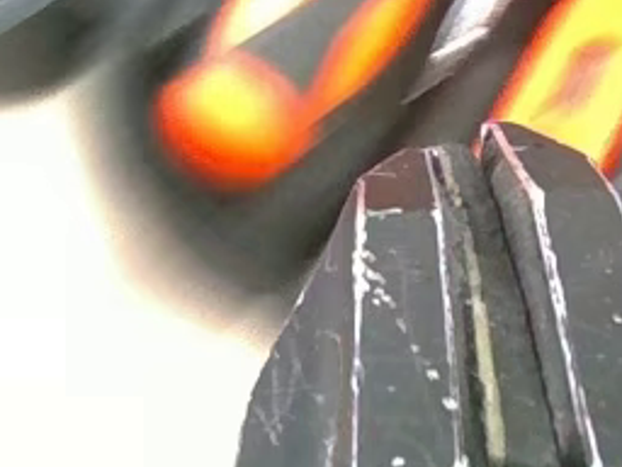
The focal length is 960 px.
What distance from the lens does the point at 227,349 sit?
0.141 meters

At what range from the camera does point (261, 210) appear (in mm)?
140

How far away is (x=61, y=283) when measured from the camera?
0.144 m

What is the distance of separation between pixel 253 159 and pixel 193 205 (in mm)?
11

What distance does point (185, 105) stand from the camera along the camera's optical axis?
142mm

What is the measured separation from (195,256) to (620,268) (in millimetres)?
86

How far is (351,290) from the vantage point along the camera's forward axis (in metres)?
0.065

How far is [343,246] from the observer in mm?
69

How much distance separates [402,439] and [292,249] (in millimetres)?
87

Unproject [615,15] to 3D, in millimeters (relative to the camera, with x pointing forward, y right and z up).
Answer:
(153, 50, 36)

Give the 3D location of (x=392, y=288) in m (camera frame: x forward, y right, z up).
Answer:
(0.065, 0.005, -0.004)

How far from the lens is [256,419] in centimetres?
6.2

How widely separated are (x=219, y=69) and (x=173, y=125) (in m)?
0.011

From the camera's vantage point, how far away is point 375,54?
5.84 inches

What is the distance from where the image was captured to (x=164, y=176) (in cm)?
14.3

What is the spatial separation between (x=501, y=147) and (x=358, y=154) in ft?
0.215

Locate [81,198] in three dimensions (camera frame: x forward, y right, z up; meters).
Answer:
(0.149, -0.035, 0.006)

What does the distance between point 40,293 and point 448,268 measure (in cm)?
9.2
